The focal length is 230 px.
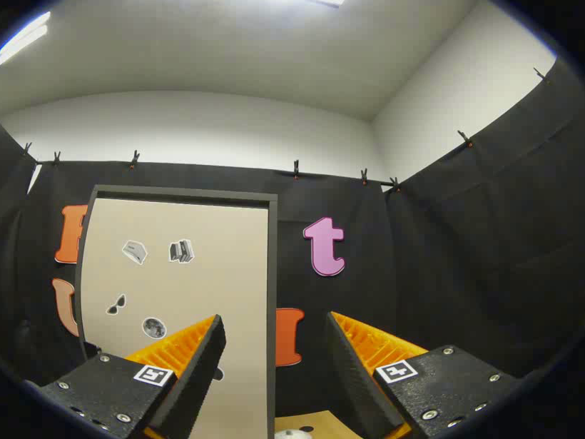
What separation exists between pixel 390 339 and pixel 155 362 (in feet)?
0.381

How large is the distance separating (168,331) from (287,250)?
0.682m

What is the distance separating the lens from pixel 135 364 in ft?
0.196

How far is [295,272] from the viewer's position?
93.9 cm

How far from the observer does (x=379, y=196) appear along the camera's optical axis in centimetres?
111.1

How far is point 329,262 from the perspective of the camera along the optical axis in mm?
970

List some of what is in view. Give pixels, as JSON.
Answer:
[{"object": "cabinet door", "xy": [192, 290]}]

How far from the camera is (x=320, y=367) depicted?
2.745 feet

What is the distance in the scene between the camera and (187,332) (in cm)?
10.6

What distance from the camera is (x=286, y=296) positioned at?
2.941ft

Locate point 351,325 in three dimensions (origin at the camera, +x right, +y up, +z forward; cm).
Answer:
(3.7, -7.4, 12.3)

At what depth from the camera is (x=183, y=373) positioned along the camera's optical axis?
0.069 meters

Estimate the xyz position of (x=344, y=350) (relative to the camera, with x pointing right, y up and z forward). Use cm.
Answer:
(2.9, -7.8, 10.0)
